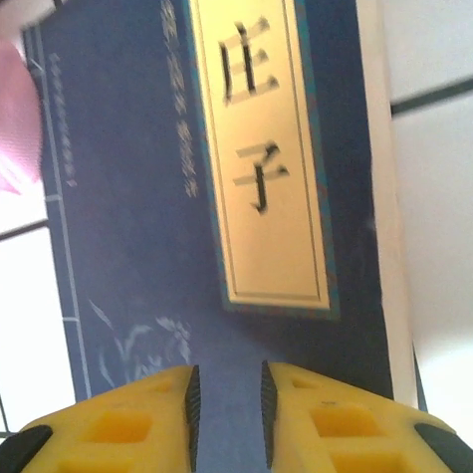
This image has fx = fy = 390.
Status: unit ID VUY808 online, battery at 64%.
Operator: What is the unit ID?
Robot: The unit ID is VUY808.
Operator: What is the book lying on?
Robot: The book is lying on a white tiled surface.
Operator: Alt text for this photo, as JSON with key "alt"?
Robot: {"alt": "A dark blue book with a gold title label on white tiles, seen between yellow gripper fingers"}
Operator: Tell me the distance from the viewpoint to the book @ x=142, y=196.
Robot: Estimated at 0.141 m.
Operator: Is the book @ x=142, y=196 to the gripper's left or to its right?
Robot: Hmm, left.
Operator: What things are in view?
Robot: A book, yellow gripper fingers, white tiles, something pink
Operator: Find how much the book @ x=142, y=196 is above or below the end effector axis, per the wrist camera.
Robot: A correction of 0.023 m up.
